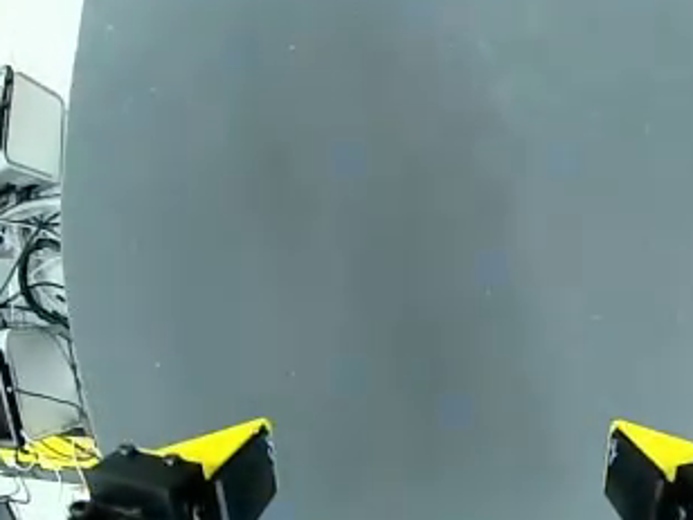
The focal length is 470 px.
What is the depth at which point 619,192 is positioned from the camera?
23.0 centimetres

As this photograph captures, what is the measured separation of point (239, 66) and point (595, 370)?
0.874 ft

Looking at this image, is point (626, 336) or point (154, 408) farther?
point (154, 408)

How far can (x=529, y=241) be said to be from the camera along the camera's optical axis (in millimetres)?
234

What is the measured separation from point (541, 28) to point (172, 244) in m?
0.249

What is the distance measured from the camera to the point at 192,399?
0.251 m

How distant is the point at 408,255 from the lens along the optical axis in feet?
0.792

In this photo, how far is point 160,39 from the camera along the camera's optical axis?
0.877 ft

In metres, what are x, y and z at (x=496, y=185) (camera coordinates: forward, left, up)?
(0.238, -0.078, 0.039)

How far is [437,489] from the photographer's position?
23.3cm

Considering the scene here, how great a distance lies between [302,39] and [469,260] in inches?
6.24

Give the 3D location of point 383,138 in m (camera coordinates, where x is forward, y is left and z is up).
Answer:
(0.246, -0.019, 0.065)

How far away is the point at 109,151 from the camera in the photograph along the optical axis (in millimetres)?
266

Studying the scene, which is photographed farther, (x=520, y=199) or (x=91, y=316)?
(x=91, y=316)

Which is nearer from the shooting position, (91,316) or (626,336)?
(626,336)

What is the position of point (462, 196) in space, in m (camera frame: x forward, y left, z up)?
(0.240, -0.060, 0.033)

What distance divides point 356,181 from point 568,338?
14.1cm

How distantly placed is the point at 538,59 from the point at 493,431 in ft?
0.693

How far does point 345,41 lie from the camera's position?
252 mm

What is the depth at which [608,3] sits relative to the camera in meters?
0.235

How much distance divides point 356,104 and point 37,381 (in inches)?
36.00
